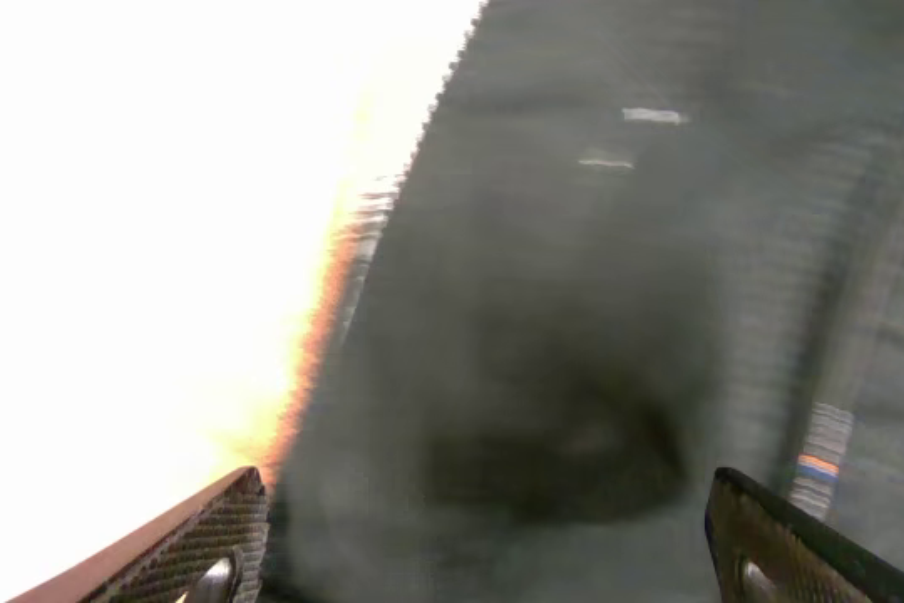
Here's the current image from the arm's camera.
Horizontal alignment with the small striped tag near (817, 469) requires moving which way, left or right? Right.
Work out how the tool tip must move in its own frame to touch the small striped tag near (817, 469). Right: 8.9 cm; down: 3.3 cm; forward: 4.1 cm.
